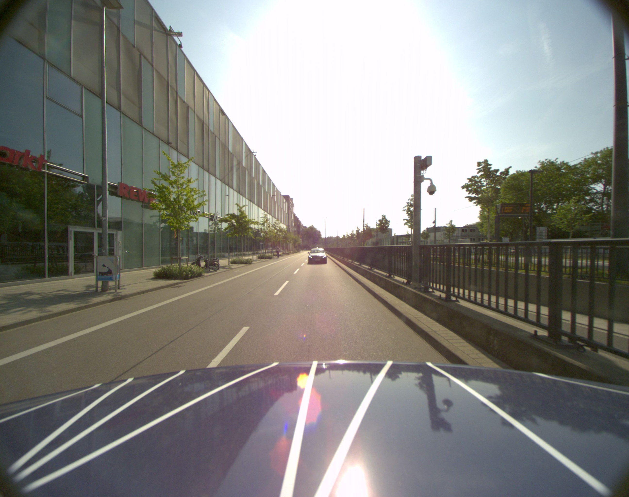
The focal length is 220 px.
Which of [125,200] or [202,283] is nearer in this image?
[202,283]

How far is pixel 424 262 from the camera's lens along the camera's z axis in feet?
15.0

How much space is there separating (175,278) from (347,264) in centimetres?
1027

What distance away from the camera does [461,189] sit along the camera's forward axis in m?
13.2

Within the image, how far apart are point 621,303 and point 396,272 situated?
18.4 feet

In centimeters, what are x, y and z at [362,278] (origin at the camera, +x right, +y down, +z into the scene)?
(215, 127, 1014)

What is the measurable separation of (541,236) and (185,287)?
59.3 metres

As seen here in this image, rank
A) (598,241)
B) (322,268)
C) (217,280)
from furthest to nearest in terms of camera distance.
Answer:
(598,241), (322,268), (217,280)

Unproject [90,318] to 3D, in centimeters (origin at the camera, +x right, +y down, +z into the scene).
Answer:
(-586, 176, 575)

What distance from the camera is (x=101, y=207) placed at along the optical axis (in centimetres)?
765

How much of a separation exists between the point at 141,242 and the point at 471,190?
66.2 feet

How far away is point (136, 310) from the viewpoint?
6.33 meters

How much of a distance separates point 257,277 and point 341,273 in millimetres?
4967

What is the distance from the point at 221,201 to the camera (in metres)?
25.4

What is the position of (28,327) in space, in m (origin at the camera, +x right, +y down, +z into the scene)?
(-6.41, 1.71, 4.93)

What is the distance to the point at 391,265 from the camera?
6.85 m

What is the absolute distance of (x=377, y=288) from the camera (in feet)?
24.8

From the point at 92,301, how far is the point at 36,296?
2.29 m

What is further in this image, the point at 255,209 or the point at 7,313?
the point at 255,209

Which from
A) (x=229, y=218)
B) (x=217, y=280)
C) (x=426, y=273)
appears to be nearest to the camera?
(x=426, y=273)

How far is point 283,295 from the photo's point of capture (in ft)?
25.9

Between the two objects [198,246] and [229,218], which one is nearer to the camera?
[198,246]

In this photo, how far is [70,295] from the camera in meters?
7.66
